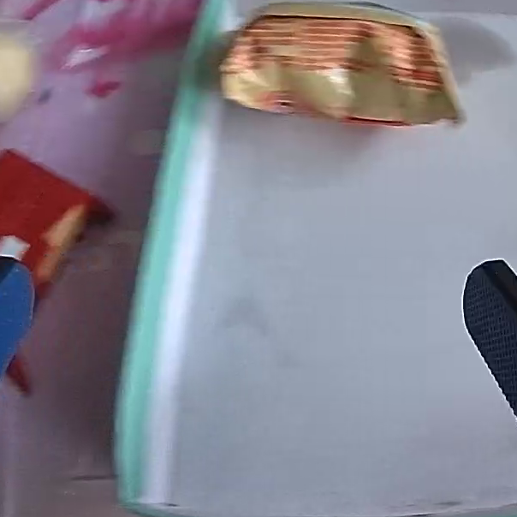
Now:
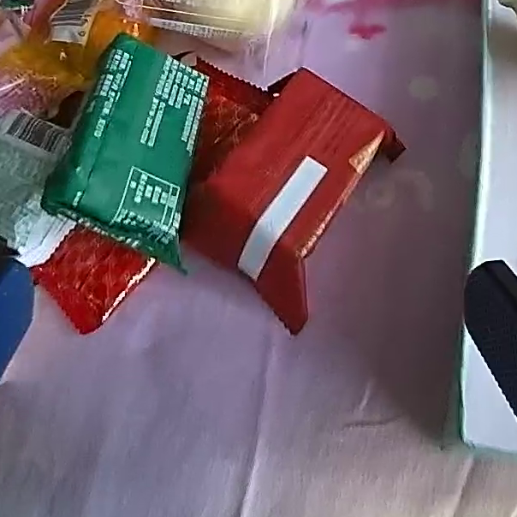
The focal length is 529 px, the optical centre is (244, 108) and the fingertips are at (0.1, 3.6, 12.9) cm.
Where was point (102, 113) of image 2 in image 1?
out of view
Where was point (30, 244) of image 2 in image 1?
out of view
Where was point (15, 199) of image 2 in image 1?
out of view
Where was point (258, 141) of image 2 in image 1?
out of view
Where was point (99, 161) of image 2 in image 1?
out of view
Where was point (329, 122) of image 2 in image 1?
[27, 200]
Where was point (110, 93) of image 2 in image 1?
out of view
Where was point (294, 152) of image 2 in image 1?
out of view
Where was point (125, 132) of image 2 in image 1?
out of view
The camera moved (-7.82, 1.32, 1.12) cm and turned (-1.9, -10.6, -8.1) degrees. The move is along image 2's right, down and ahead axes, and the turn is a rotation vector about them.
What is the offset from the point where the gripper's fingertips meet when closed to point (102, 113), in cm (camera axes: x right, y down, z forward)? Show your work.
Match in image 1: out of view, so can't triangulate
Depth ≈ 17.4 cm
Right of the camera = (x - centre x) * depth / focal length = (102 - 244) * 17.4 / 529 = -4.7 cm
Down from the camera = (y - centre y) * depth / focal length = (113 - 108) * 17.4 / 529 = 0.2 cm
Offset = (right, down, depth) - fingertips = (-4.7, 0.2, 17.4) - (0.1, 3.6, 12.9) = (-4.8, -3.4, 4.5) cm
Would the fingertips close on that exact spot? no
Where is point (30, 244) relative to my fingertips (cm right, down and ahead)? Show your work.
Match in image 1: out of view, so can't triangulate
Depth ≈ 17.5 cm
Right of the camera ≈ -7.7 cm
Down from the camera ≈ 4.9 cm
Offset = (right, down, depth) - fingertips = (-7.7, 4.9, 17.5) - (0.1, 3.6, 12.9) = (-7.8, 1.3, 4.6) cm
Would the fingertips close on that exact spot? no
